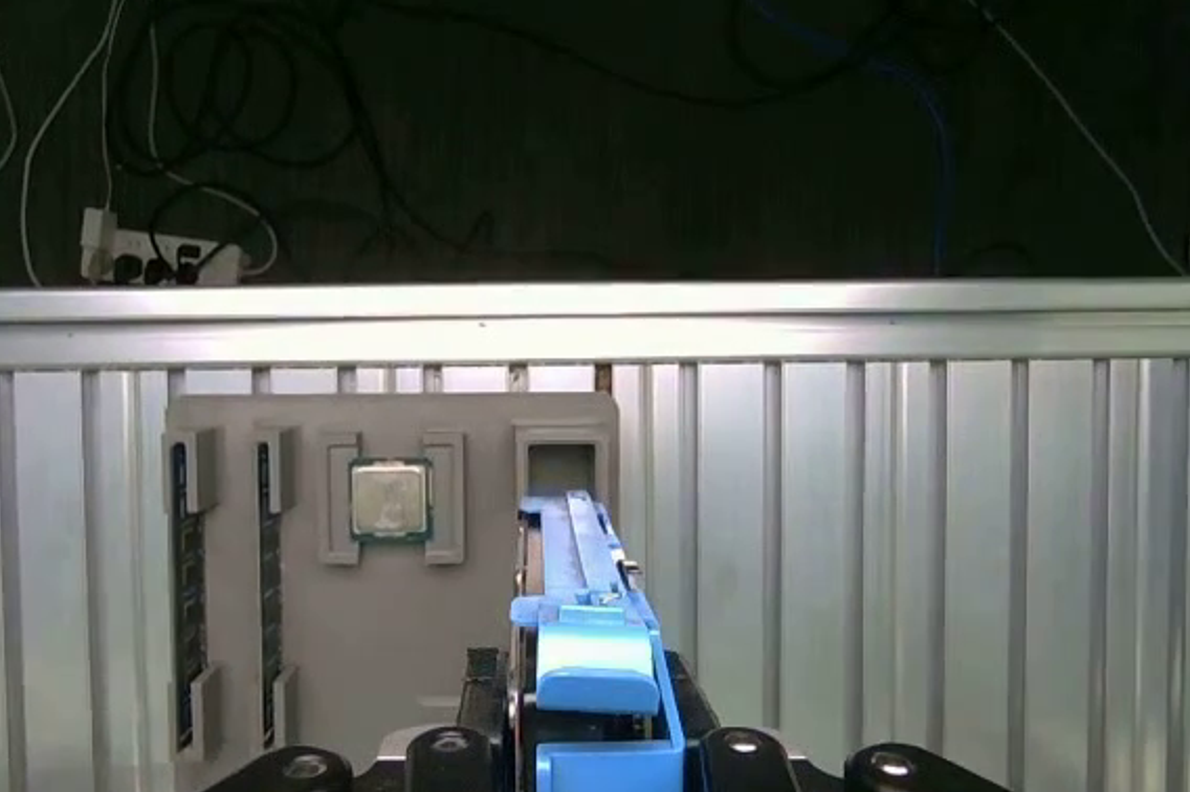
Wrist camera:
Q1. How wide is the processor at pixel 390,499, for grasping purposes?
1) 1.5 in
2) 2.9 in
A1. 1

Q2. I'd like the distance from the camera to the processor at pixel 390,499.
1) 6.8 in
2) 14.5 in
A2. 2

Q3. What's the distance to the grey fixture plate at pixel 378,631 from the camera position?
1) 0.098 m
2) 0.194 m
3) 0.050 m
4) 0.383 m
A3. 4

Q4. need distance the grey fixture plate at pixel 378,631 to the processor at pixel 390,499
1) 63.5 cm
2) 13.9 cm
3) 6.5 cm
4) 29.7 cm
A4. 3

